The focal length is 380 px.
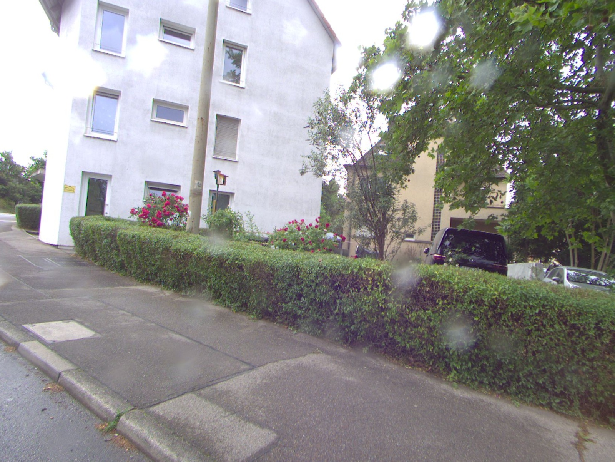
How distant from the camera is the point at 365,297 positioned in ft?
14.7

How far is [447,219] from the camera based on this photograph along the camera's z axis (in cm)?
2548

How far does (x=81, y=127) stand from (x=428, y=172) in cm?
2042

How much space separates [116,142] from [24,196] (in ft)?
233

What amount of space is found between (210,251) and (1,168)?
254 ft

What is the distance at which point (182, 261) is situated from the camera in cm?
694

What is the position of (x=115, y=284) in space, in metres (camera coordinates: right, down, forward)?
(-3.72, 1.01, 7.63)

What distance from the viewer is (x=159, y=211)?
32.4ft

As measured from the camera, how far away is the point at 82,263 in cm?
991

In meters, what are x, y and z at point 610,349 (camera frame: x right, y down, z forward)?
(2.59, 0.97, 3.04)

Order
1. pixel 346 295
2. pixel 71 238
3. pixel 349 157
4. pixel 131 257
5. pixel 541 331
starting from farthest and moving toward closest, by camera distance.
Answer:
pixel 71 238
pixel 131 257
pixel 349 157
pixel 346 295
pixel 541 331

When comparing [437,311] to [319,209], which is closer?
[437,311]

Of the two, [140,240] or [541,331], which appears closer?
[541,331]

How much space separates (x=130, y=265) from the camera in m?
8.36

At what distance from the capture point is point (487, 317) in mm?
3579

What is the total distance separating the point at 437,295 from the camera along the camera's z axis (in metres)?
3.93

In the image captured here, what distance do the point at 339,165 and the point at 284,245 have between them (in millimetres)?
1922

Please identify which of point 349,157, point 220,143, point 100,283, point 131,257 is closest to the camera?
point 349,157

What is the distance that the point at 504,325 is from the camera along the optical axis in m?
3.47

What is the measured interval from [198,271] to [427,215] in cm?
2184

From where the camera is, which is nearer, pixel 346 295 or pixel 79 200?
pixel 346 295

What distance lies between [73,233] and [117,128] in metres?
4.20

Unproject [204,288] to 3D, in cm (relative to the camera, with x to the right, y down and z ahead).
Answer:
(-180, 98, 680)
